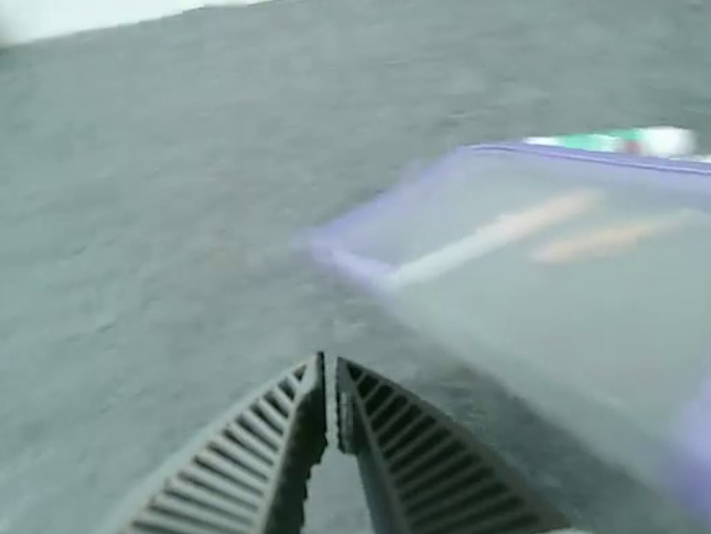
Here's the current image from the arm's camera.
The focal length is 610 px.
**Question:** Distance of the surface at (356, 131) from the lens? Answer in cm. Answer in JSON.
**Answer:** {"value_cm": 39.2}

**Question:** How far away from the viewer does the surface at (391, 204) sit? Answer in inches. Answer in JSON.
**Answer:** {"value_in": 13.8}

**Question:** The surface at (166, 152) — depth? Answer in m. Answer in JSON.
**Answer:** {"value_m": 0.400}

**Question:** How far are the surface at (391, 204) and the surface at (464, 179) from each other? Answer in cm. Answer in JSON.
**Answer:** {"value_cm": 4.4}

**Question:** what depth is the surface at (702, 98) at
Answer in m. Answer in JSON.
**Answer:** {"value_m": 0.373}

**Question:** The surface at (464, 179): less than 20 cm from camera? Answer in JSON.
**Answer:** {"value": false}

